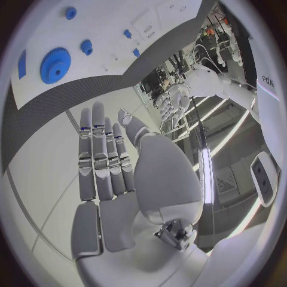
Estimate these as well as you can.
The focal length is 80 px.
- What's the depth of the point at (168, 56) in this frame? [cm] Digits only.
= 46
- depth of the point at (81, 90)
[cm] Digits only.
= 21
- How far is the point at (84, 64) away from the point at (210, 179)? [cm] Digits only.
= 87
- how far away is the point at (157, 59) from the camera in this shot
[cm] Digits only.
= 43
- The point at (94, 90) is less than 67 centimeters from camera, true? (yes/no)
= Yes.
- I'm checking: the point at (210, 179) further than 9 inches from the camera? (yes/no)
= Yes.
